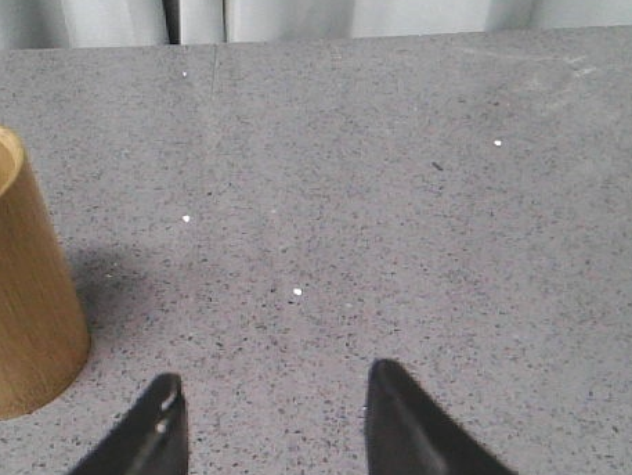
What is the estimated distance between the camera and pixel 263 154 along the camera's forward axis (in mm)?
499

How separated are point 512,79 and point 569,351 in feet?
0.895

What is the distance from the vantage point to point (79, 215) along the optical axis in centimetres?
44.9

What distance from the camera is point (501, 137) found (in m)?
0.516

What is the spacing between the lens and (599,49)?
1.991ft

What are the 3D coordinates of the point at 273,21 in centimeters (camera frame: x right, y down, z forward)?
(-3.9, -19.4, 61.1)

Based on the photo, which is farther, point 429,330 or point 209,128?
point 209,128

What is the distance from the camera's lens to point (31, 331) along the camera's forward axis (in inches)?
12.16

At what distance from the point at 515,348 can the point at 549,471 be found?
70 mm

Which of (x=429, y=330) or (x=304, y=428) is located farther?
(x=429, y=330)

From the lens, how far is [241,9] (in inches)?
23.52

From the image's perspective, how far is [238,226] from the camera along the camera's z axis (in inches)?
17.47

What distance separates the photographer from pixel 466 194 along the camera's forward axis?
1.538ft

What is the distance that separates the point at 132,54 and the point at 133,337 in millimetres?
316

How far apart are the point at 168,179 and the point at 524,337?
25.7cm

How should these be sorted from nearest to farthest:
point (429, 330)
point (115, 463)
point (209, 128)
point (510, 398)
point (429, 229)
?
point (115, 463)
point (510, 398)
point (429, 330)
point (429, 229)
point (209, 128)

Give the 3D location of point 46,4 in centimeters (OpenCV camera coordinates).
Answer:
(-25.0, -21.5, 61.9)

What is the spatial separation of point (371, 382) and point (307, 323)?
0.924 feet

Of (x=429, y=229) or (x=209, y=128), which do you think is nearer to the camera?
(x=429, y=229)

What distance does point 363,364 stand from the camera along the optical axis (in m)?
0.368

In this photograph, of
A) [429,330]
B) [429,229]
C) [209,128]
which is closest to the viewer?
[429,330]

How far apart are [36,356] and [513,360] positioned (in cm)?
24.4

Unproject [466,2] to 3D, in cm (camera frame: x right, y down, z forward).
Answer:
(13.3, -20.9, 61.7)
